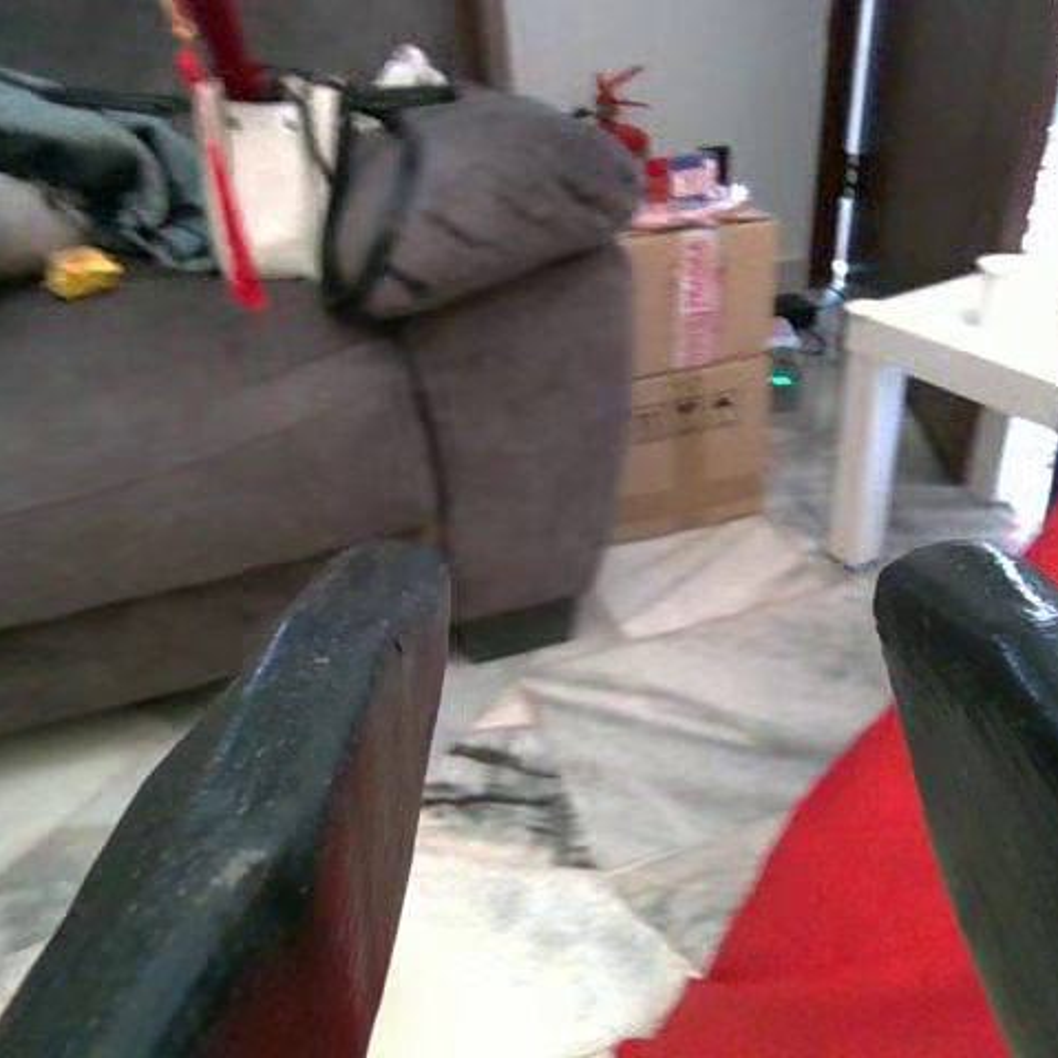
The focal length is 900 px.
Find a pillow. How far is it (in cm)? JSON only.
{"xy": [511, 186], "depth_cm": 73.6}
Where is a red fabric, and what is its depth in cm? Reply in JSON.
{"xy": [844, 957], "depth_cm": 45.6}
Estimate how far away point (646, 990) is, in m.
0.69
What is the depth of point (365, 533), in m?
0.84
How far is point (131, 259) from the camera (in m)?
0.87
